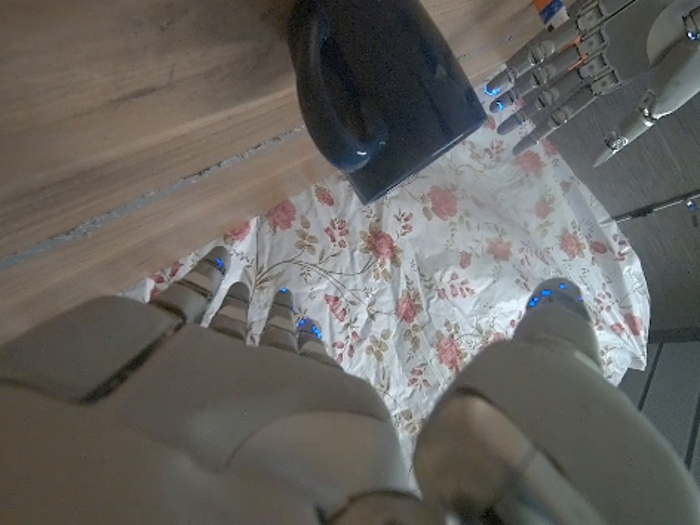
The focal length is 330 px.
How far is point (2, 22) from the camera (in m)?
0.10
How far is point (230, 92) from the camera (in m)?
0.21
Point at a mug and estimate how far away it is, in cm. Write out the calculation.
Location: (381, 73)
Opposite edges: (303, 119), (438, 29)
Apparent span = sqrt((438 - 303)**2 + (119 - 29)**2) = 162 px
True span ~ 7.7 cm
Distance = focal length * true span / apparent span = 330 * 7.7 / 162 = 15.7 cm
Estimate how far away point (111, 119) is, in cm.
17.0
